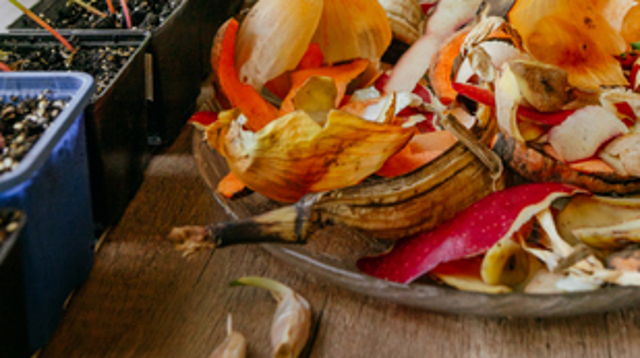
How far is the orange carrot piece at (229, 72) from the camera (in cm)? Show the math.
Edge pixels: (218, 30), (262, 127)
Real size ≈ 6.0 cm
Apparent size = √((262 − 218)² + (127 − 30)²) = 107 px
Focal length ≈ 1000 px
Depth = focal length × real size ÷ apparent size = 1000 × 6.0 ÷ 107 = 56.1 cm
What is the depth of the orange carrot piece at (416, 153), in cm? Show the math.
Edge pixels: (380, 176), (448, 131)
Real size ≈ 4.0 cm
Apparent size = √((448 − 380)² + (176 − 131)²) = 82 px
Depth = focal length × real size ÷ apparent size = 1000 × 4.0 ÷ 82 = 48.8 cm
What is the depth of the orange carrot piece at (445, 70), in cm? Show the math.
Edge pixels: (462, 30), (446, 104)
Real size ≈ 4.4 cm
Apparent size = √((462 − 446)² + (104 − 30)²) = 76 px
Depth = focal length × real size ÷ apparent size = 1000 × 4.4 ÷ 76 = 57.9 cm
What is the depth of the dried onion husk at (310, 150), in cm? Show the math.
Edge pixels: (206, 134), (415, 133)
Real size ≈ 9.9 cm
Apparent size = √((415 − 206)² + (134 − 133)²) = 209 px
Depth = focal length × real size ÷ apparent size = 1000 × 9.9 ÷ 209 = 47.4 cm
